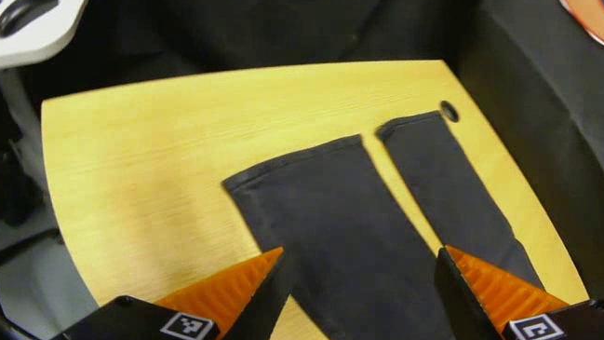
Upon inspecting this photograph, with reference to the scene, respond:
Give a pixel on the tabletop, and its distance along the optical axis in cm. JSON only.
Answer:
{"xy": [152, 169], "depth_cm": 24.9}

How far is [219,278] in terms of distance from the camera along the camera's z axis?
4.77 inches

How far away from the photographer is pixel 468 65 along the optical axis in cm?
61.3

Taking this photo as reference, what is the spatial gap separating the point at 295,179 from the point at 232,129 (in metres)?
0.090

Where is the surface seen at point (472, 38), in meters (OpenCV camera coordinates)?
(0.398, -0.358, 0.564)

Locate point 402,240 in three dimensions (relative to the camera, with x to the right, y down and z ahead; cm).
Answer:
(11.7, 10.0, 33.7)

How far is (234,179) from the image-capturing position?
28.0 cm

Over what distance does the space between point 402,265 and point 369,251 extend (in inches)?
1.92

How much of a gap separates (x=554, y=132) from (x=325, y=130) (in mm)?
531

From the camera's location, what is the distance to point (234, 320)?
8.9 cm

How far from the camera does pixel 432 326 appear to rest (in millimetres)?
288

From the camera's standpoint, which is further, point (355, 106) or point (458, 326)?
point (355, 106)

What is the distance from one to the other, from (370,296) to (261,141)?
0.723ft

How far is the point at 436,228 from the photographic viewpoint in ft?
1.225

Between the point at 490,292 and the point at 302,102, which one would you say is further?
the point at 302,102

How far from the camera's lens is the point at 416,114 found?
0.478 metres

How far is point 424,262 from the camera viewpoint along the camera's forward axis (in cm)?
33.4

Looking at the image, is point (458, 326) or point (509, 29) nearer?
point (458, 326)
